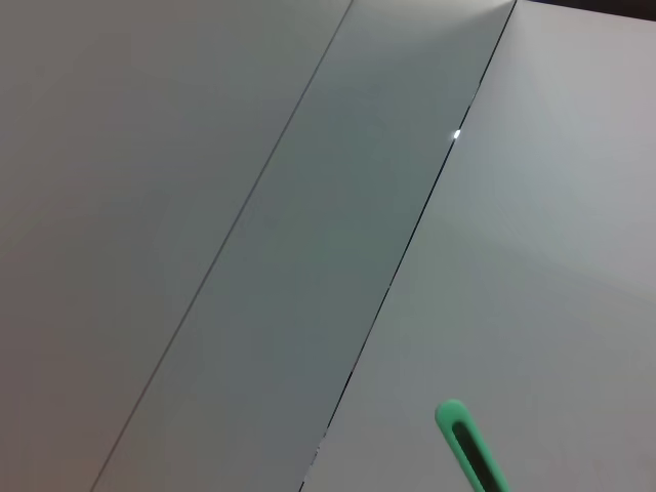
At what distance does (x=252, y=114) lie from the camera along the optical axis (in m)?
0.530

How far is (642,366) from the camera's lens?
794 mm

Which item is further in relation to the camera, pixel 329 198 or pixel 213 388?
pixel 329 198

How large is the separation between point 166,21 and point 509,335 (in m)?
0.621

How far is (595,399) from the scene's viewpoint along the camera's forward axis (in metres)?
0.793

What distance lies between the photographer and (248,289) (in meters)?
0.600

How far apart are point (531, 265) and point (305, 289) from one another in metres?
0.361

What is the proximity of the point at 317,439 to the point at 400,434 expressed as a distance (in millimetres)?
112

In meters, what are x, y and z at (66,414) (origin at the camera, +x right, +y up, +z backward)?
(-0.180, -0.117, -0.444)

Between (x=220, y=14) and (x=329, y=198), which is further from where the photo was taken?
(x=329, y=198)

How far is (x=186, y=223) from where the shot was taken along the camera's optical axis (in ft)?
1.626

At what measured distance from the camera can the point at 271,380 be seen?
69.1 centimetres

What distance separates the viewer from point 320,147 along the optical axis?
641 millimetres

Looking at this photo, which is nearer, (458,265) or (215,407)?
(215,407)

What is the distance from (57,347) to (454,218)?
2.126ft

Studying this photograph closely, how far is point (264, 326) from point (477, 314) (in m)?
0.357

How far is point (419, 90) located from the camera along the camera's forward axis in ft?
2.688

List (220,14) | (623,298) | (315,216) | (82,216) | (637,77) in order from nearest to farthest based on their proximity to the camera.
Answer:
(82,216), (220,14), (315,216), (623,298), (637,77)

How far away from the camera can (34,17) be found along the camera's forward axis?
1.140 ft

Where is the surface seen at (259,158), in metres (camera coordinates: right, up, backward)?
(-0.055, 0.081, -0.555)

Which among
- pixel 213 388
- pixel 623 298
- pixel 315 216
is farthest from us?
pixel 623 298

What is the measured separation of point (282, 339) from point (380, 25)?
0.360 metres

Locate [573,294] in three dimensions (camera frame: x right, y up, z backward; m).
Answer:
(0.341, -0.062, -0.851)
